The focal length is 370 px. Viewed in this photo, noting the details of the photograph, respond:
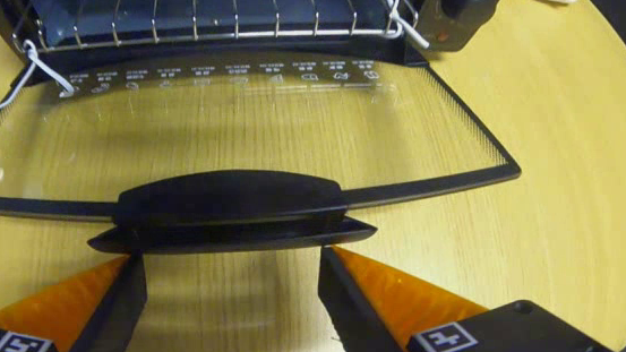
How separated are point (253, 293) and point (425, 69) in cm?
22.4

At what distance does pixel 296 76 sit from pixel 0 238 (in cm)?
24.0

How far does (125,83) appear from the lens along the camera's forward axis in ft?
0.736

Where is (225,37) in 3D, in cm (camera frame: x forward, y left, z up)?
(22.3, 5.7, 10.5)

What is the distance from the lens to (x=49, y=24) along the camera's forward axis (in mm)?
182

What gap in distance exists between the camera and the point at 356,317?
0.114m

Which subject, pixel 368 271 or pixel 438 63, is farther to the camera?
pixel 438 63

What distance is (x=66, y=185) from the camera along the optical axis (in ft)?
0.611

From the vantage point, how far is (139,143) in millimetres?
208

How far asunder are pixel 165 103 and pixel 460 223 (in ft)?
0.704

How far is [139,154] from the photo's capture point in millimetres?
205

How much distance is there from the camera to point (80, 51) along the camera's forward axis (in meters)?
0.204

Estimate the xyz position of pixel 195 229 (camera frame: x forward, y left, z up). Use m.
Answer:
(0.131, 0.043, -0.024)

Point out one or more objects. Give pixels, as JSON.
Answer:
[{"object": "door handle", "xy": [231, 211]}, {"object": "wire rack", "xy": [222, 0]}, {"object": "wooden table", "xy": [583, 186]}]

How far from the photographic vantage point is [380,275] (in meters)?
0.135

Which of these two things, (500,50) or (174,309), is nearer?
(174,309)

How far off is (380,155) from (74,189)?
0.192 metres

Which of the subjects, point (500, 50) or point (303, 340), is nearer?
point (303, 340)
